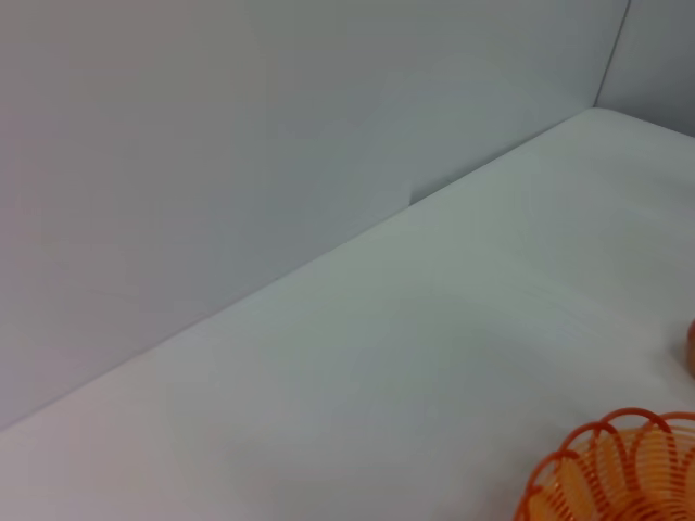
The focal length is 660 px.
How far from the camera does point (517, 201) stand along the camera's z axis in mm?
612

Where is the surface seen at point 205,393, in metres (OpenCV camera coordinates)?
(-0.079, 0.076, 0.390)

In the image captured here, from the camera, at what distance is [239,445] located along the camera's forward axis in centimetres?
36.1

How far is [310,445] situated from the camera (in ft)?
1.196

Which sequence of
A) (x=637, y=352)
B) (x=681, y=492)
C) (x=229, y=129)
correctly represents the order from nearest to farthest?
(x=681, y=492) < (x=229, y=129) < (x=637, y=352)

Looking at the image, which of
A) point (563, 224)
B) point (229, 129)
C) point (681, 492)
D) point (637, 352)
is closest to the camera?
point (681, 492)

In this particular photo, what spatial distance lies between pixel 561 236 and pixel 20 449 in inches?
17.12

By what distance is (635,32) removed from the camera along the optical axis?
30.48 inches

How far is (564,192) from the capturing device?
0.631 metres

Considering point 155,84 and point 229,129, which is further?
point 229,129

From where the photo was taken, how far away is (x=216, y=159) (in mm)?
387

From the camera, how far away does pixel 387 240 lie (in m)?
0.541

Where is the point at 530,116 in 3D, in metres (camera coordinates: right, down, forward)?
(0.199, -0.155, 0.697)

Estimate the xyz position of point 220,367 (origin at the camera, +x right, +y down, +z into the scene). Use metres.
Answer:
(-0.073, 0.064, 0.409)

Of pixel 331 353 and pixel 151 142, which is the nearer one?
pixel 151 142

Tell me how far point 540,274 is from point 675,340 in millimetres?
104

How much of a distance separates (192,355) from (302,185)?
137 millimetres

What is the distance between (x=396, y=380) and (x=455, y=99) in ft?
0.884

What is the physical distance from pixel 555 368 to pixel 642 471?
0.341 feet

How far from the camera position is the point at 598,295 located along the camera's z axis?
19.68 inches

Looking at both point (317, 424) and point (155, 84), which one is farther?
point (317, 424)

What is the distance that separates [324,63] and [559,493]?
0.281 metres

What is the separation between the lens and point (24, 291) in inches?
13.11
